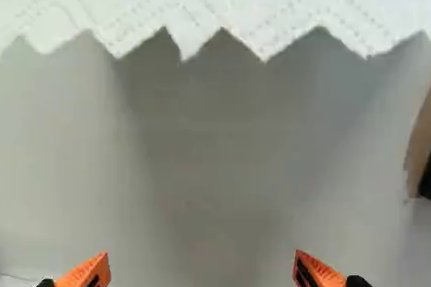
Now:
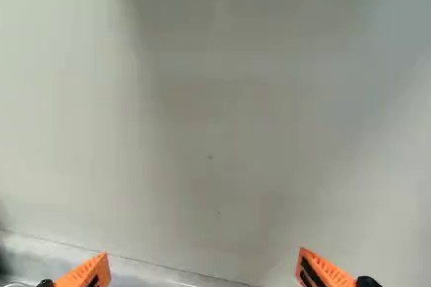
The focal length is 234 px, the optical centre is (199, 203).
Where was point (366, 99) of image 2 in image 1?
[312, 155]
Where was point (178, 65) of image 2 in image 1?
[158, 130]
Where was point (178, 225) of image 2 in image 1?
[162, 265]
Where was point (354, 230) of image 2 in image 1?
hidden
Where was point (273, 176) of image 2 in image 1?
[243, 219]
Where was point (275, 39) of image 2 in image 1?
[234, 111]
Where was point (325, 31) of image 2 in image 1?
[272, 106]
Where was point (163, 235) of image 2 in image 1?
[149, 275]
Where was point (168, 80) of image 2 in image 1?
[150, 141]
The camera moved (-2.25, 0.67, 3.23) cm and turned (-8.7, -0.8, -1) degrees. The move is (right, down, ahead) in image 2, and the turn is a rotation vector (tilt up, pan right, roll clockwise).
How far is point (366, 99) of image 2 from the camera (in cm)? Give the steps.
Match in image 1: (312, 155)
Lens distortion: small
Corrected for the turn = (312, 155) rotated by (8.7, 0.8, 1) degrees = (322, 118)
Shift in x = 322 - 366 = -44 px
Pixels from centre = 322 - 199 = 123 px
Depth = (focal length * move right - pixels from centre * move ahead) / shift = (234 * (-2.25) - 123 * 3.23) / (-44) = (-526.5 - 397.29) / (-44) = -923.79 / (-44) = 21.0 cm
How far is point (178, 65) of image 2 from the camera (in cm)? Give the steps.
Match in image 1: (158, 130)
Lens distortion: small
Corrected for the turn = (158, 130) rotated by (8.7, 0.8, 1) degrees = (161, 88)
Shift in y = 88 - 65 = 23 px
Pixels from centre = 88 - 203 = -115 px
Depth = (focal length * move down - pixels from centre * move ahead) / shift = (234 * 0.67 - (-115) * 3.23) / 23 = (156.78 - (-371.45)) / 23 = 528.23 / 23 = 23.0 cm
